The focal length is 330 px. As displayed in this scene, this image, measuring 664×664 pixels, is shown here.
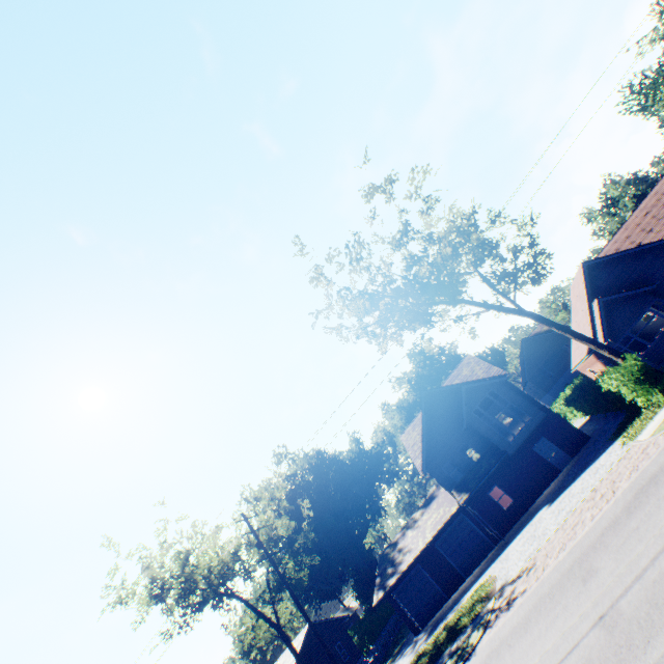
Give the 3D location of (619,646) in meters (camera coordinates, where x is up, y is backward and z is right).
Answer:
(-6.71, -7.07, 6.13)

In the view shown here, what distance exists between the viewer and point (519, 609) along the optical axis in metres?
12.9

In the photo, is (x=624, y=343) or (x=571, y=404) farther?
(x=624, y=343)

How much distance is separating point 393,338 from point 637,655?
21.4m

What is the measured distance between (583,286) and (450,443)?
16.4m

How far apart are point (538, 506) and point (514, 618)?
38.9ft

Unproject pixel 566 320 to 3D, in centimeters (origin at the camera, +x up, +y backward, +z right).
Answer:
(258, -7188, 5087)

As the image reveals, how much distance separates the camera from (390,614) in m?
43.8

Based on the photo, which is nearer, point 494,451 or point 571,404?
point 494,451

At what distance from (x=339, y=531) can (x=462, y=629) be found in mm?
39771

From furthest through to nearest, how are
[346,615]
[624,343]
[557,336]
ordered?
[557,336] > [346,615] > [624,343]

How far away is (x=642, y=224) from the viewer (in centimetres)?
2850

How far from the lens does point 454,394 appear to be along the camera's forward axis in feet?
94.5

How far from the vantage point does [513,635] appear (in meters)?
11.7

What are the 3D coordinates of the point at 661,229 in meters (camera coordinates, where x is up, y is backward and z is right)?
(8.14, -26.44, 26.23)

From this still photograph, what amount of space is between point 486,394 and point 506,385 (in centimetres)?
210

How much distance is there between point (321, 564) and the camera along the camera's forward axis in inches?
1884

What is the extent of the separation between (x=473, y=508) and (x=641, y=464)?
15.9m

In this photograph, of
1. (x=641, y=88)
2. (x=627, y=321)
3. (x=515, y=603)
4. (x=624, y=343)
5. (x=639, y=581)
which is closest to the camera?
(x=639, y=581)

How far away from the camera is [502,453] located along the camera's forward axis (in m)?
25.1

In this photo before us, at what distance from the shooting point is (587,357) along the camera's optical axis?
27047 mm

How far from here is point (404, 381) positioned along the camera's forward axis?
73312mm
